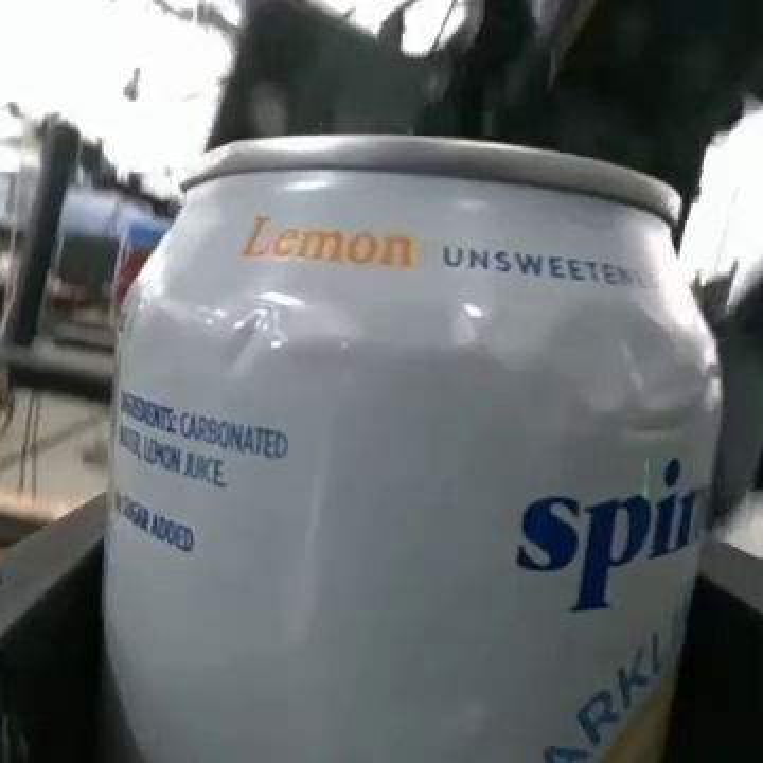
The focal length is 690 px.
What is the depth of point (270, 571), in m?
0.057
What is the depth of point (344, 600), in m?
0.056
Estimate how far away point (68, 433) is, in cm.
442.2
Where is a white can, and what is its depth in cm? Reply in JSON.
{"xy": [418, 395], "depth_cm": 5.3}
